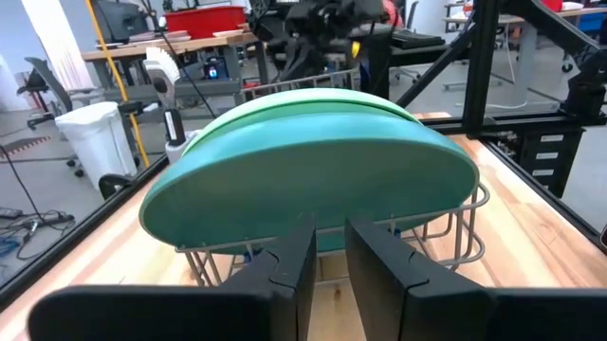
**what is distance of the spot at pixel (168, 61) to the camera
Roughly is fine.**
I'd say 64 centimeters.

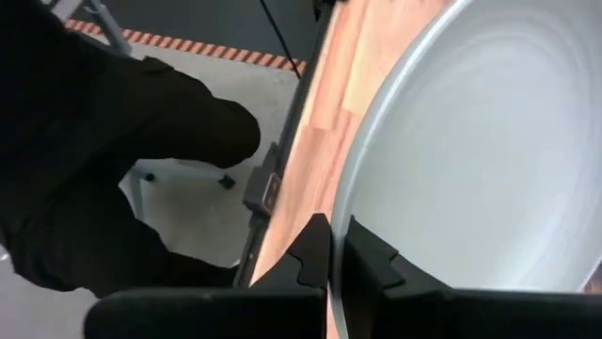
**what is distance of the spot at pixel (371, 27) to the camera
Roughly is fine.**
I'd say 49 centimeters.

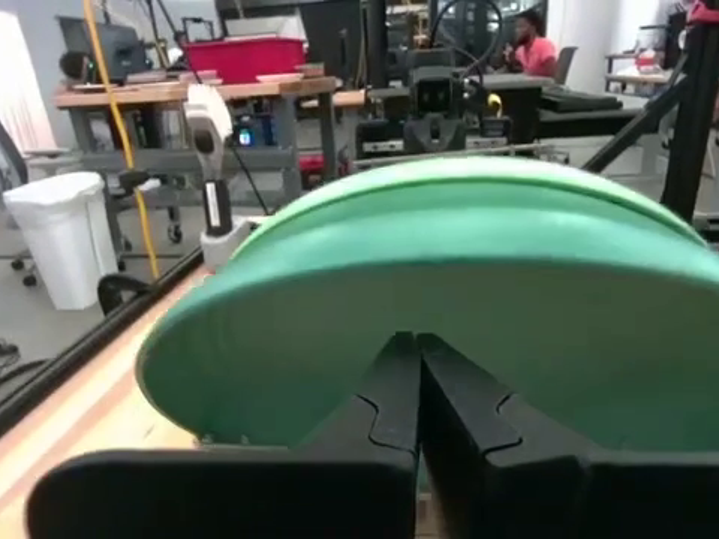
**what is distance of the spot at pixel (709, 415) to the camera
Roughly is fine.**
I'd say 16 centimeters.

